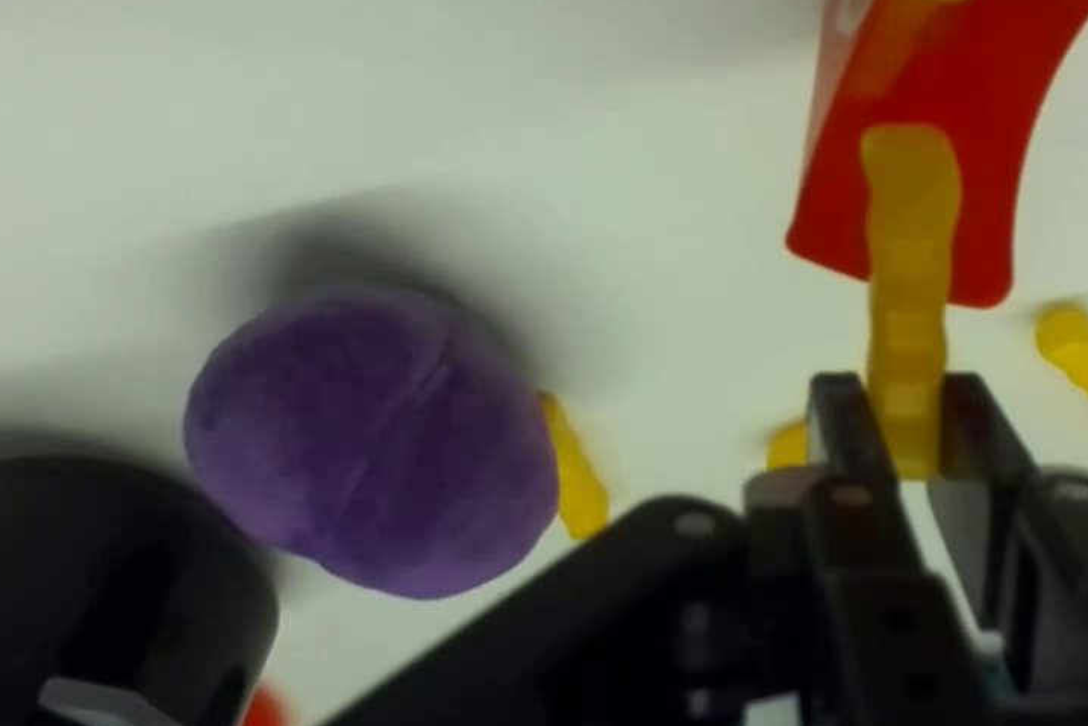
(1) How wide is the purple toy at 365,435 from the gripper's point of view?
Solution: About 8.6 centimeters
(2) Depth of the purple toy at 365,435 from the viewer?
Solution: About 23.9 centimeters
